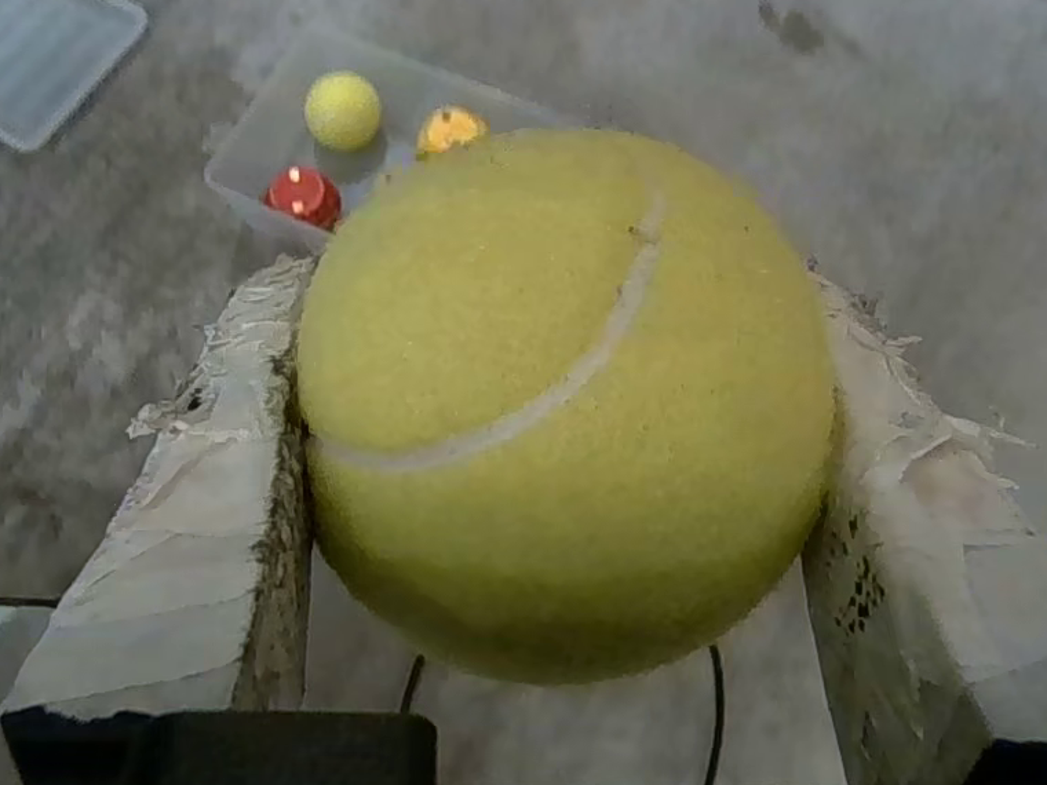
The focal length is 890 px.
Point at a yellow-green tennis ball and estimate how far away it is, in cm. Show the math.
Pixel: (342, 108)
Opposite edges: (343, 72), (343, 150)
Apparent size = 150 - 72 = 78 px
Real size ≈ 6.7 cm
Depth = focal length * real size / apparent size = 890 * 6.7 / 78 = 76.4 cm
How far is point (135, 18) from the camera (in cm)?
87.3
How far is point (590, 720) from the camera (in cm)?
63.0
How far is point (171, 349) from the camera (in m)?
0.748
